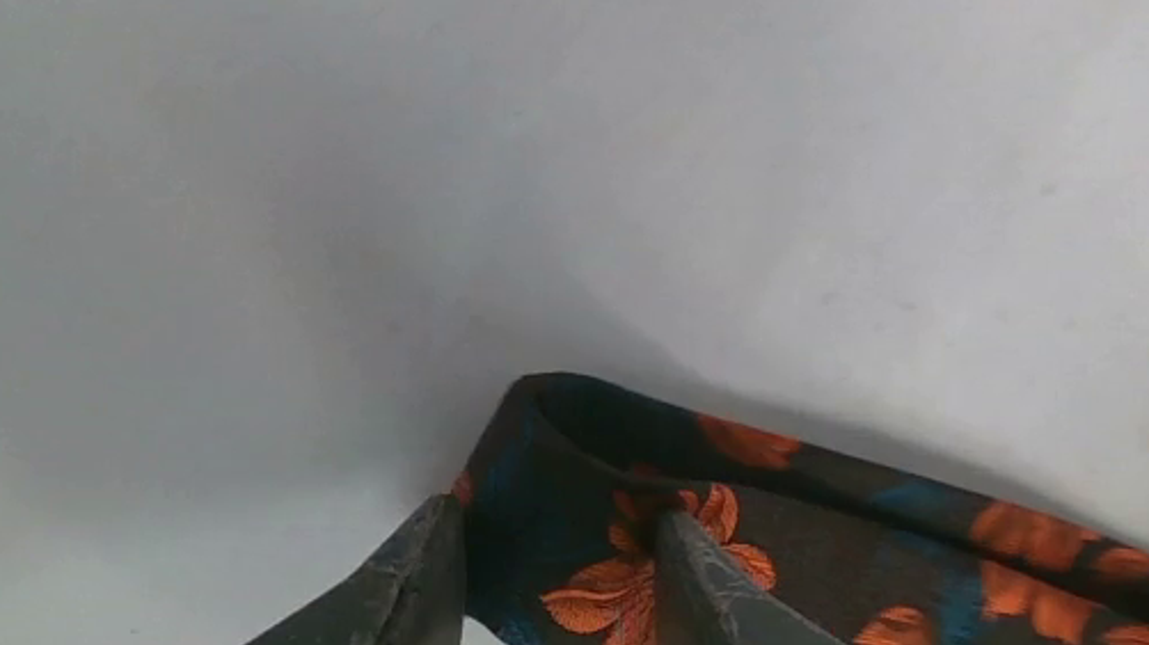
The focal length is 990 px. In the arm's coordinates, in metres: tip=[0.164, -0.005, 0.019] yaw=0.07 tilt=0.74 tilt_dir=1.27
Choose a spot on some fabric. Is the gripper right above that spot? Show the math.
Fabric: at (1015, 611)
Going straight down, the gripper lands at: (549, 533)
Offset right in the image ≈ 0.097 m
Offset up in the image ≈ -0.030 m
Image right, in the arm's axes = (cos(yaw), sin(yaw)) = (cos(0.07), sin(0.07)) = (0.998, 0.070)
Image up, in the arm's axes = (-sin(yaw), cos(yaw)) = (-0.070, 0.998)
Move = offset right × image right + offset up × image up = 0.097 × (0.998, 0.070) + (-0.030) × (-0.070, 0.998) = (0.099, -0.023) m
New position = tip + move = (0.164, -0.005) + (0.099, -0.023) = (0.263, -0.028) m
Distance to move = √(0.099² + (-0.023)²) = 0.102 m
Lined up (within 0.02 m)? 0.102 ≥ 0.02, so no
